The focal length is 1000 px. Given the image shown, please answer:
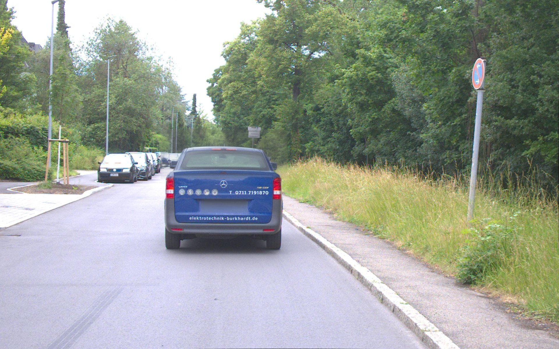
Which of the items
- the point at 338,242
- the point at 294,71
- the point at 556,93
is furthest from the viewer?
the point at 294,71

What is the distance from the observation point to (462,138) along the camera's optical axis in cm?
3816

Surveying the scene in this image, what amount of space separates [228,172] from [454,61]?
22432mm

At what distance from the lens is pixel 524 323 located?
9594mm

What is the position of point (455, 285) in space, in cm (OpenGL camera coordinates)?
(222, -142, -1243)

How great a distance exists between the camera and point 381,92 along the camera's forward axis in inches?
1979

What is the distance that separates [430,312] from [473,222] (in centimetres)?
464

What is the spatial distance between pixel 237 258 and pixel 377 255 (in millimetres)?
2261

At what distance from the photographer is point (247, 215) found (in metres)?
14.8

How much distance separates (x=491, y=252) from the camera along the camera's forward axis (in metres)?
12.0

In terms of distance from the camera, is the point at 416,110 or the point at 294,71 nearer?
the point at 416,110

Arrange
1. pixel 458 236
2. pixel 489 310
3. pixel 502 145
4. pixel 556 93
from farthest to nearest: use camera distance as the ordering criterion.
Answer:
pixel 502 145 → pixel 556 93 → pixel 458 236 → pixel 489 310

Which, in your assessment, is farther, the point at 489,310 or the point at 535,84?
the point at 535,84

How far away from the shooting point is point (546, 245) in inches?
447

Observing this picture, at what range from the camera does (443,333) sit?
8947 mm

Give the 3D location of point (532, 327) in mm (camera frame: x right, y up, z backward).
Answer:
(2424, -1480, -9472)

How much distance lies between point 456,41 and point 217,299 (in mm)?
24802

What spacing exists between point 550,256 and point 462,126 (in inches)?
1097

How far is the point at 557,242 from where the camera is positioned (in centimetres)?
1099

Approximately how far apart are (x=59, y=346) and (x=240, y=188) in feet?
20.3

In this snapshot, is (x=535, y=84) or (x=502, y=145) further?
(x=502, y=145)

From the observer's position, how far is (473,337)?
8748mm

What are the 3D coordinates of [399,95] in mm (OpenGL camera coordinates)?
(6150, 3780, -50263)
